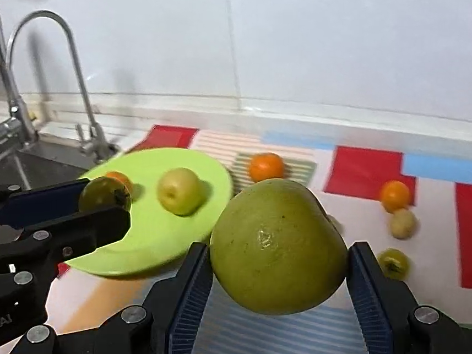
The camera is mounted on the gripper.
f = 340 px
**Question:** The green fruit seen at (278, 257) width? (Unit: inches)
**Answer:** 1.6 inches

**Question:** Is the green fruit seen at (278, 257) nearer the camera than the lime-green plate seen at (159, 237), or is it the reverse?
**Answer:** the green fruit

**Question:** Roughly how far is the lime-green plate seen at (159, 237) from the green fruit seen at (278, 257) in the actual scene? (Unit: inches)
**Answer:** 10.1 inches

